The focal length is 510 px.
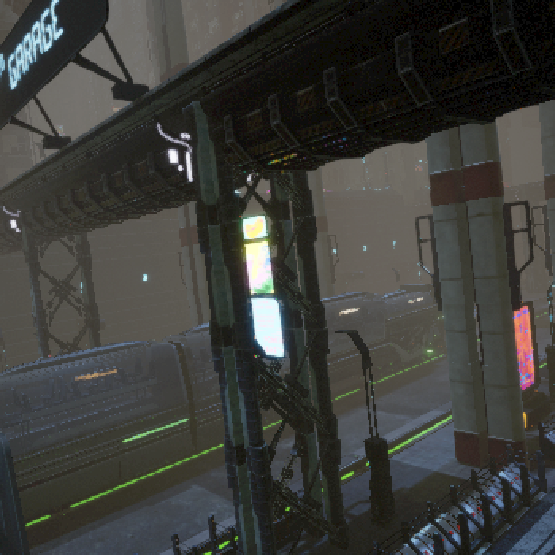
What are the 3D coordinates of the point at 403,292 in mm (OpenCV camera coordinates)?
(8139, 1027, 35860)

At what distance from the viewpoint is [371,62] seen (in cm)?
837

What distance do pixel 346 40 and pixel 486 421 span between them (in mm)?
14941

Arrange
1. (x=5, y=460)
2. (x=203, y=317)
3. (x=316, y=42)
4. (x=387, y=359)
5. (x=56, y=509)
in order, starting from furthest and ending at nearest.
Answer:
(x=387, y=359)
(x=203, y=317)
(x=56, y=509)
(x=5, y=460)
(x=316, y=42)

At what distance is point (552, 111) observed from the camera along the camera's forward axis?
25941 millimetres

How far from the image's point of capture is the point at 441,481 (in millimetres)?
17876

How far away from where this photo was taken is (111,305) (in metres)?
37.9

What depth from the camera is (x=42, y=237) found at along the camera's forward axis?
22.7 m

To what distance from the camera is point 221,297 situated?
1242cm

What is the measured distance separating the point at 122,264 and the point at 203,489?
895 inches

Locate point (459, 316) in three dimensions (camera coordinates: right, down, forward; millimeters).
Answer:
(6019, 1338, 18556)

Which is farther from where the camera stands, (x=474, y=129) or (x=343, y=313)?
(x=343, y=313)

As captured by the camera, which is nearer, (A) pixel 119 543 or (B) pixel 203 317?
(A) pixel 119 543

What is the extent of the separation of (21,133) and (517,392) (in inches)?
1747

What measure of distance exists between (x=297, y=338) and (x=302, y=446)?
3.09 meters

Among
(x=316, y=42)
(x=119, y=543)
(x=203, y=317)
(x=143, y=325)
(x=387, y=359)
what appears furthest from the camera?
(x=143, y=325)

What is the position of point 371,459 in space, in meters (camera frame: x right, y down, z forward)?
(2.58, 5.21, 15.11)

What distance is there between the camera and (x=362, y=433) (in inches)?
1008

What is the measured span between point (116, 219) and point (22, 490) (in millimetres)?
10103

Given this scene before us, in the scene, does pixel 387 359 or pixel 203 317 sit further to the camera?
pixel 387 359

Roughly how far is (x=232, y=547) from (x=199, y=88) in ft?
37.6

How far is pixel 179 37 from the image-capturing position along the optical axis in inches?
1096

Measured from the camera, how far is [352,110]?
8987 mm
